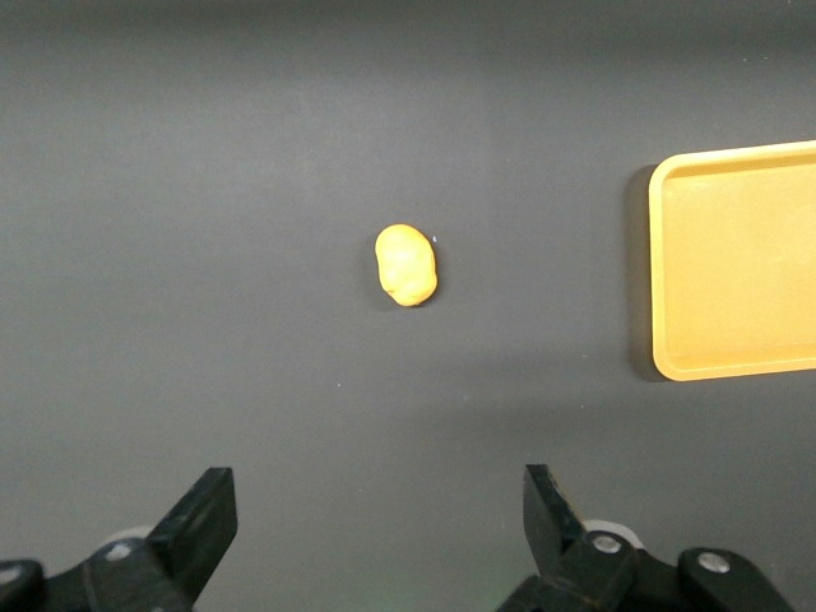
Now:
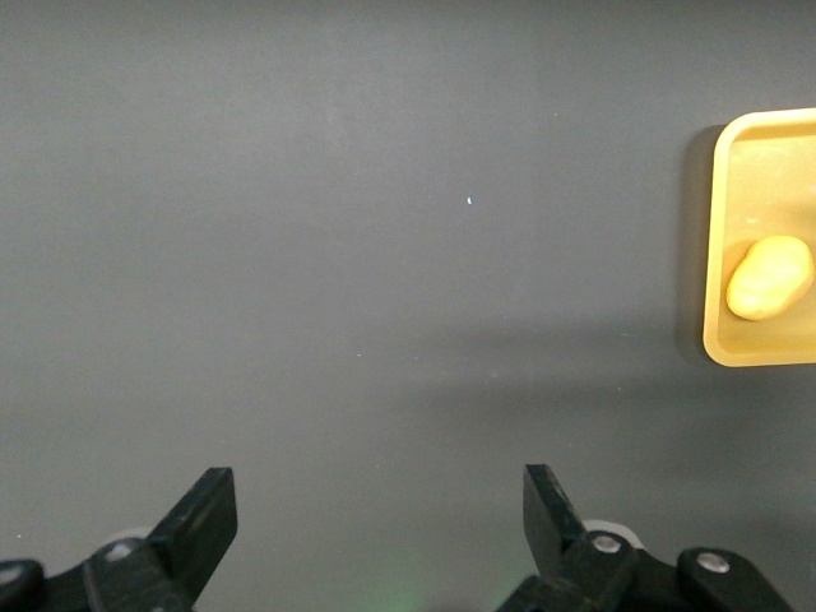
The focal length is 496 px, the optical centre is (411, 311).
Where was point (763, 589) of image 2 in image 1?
on the gripper
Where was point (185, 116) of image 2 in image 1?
[173, 172]
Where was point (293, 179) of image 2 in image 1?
[273, 225]
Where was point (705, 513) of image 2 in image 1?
[670, 520]
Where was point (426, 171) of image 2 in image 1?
[394, 214]
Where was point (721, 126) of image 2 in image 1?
[653, 166]
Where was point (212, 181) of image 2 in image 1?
[198, 229]
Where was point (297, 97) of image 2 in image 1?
[275, 152]
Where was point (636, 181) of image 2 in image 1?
[583, 217]
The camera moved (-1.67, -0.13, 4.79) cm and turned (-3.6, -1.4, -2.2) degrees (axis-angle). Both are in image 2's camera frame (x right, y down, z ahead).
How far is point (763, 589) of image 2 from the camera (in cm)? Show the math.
Match in image 1: it moves with the camera, so can't triangulate
Estimated depth ≈ 9.0 cm
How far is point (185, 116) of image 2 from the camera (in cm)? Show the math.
Match in image 1: (173, 172)
Lens distortion: small
With the camera's turn undone = (173, 172) rotated by (3.6, 1.4, 2.2) degrees = (189, 131)
Parallax in y = 131 − 116 = 15 px
Pixels from centre = 131 − 311 = -180 px
Depth = (focal length × move down − pixels from centre × move ahead) ÷ parallax = (496 × (-0.13) − (-180) × 4.79) ÷ 15 = (-64.48 − (-862.2)) ÷ 15 = 797.72 ÷ 15 = 53.2 cm
